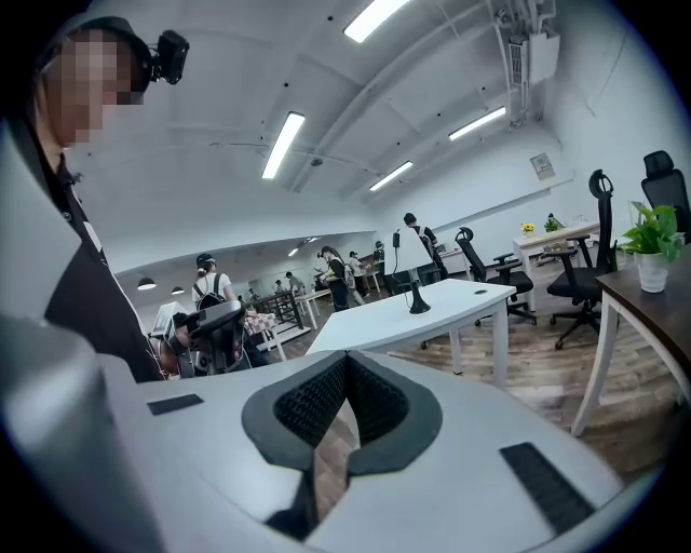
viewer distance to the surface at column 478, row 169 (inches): 113.5
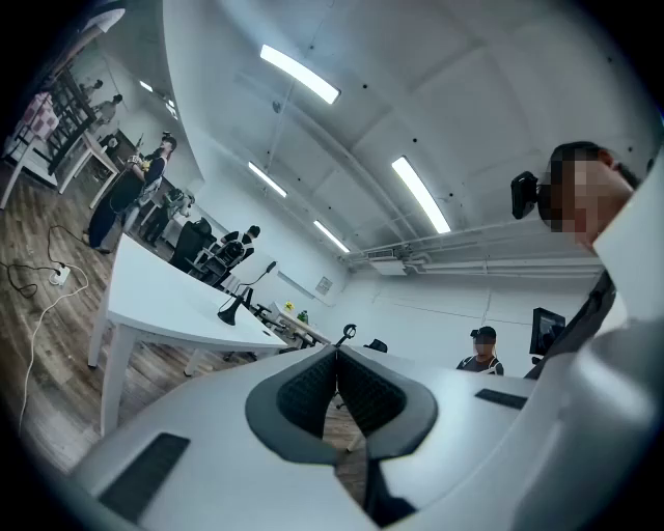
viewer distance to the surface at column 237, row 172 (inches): 156.8
